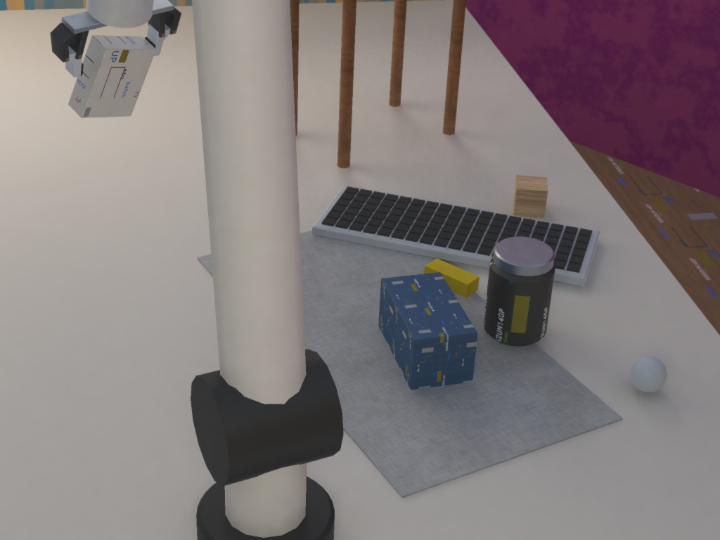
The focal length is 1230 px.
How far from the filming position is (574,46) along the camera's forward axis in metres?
3.989

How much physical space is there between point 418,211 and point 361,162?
19.8cm

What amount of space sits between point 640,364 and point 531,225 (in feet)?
1.132

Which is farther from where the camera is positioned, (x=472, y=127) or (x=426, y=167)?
(x=472, y=127)

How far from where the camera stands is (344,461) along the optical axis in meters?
1.224

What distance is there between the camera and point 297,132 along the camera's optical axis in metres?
1.890

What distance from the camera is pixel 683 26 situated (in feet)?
12.111

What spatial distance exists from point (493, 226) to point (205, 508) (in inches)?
25.98

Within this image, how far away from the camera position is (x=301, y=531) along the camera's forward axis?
1.086 m

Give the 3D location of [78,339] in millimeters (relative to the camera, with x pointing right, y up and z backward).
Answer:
(-319, -78, -1389)

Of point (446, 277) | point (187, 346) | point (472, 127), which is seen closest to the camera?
point (187, 346)

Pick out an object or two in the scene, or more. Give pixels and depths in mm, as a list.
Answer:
- ball (648, 374): 1320 mm

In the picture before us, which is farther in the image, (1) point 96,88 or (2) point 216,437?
(1) point 96,88

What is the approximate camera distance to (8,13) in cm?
229.2

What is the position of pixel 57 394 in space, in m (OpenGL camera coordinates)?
(-0.320, -0.132, -1.299)

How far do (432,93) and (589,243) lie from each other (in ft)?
1.801

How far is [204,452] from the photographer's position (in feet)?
3.482

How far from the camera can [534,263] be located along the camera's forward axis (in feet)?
4.441
